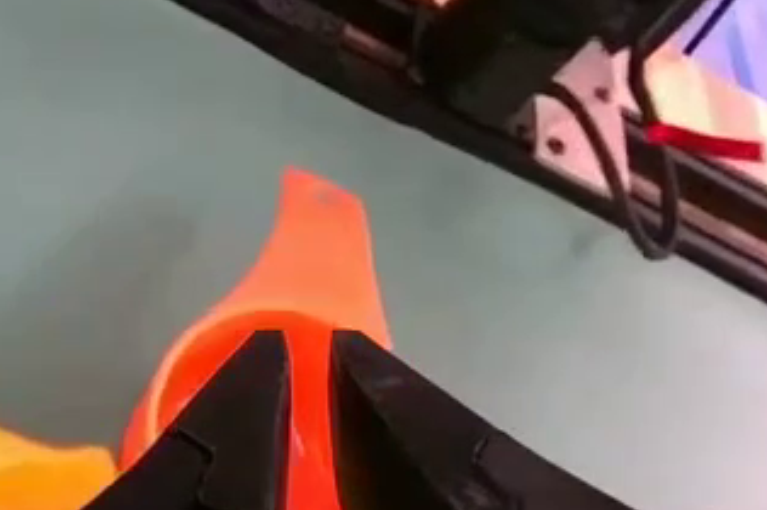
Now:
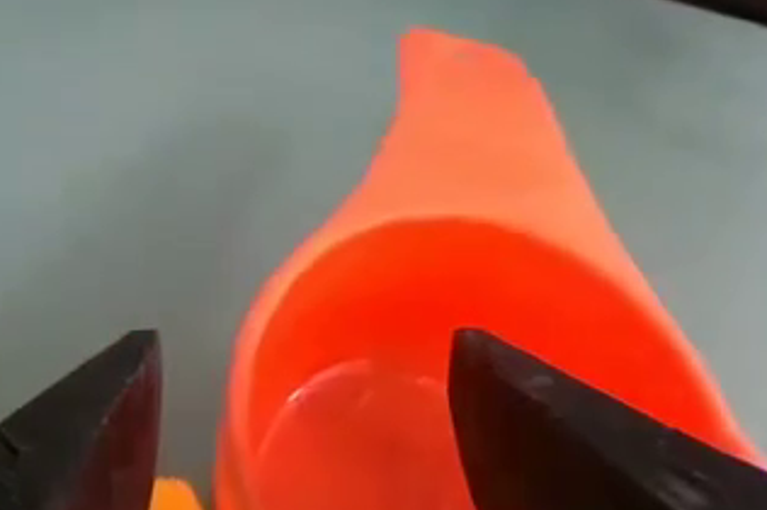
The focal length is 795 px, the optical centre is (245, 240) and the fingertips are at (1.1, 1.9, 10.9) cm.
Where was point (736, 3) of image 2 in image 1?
[522, 169]
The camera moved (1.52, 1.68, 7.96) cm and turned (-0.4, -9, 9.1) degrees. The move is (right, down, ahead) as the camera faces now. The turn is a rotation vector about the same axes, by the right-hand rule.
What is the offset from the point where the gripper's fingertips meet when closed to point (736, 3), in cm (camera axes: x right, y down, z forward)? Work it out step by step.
Same point in image 1: (522, 169)
Lens distortion: small
With the camera's turn undone = (522, 169) rotated by (0.4, 9, -9.1) degrees = (654, 102)
Shift in y = 102 - 3 = 99 px
Pixels from centre = 102 - 240 = -138 px
Depth = (focal length * move down - pixels from centre * move ahead) / shift = (795 * 1.68 - (-138) * 7.96) / 99 = (1335.6 - (-1098.48)) / 99 = 2434.08 / 99 = 24.6 cm
Right of the camera: about 15.4 cm
Down from the camera: about -7.4 cm
Offset = (right, down, depth) - fingertips = (15.4, -7.4, 24.6) - (1.1, 1.9, 10.9) = (14.3, -9.3, 13.7) cm
Between the fingers? no
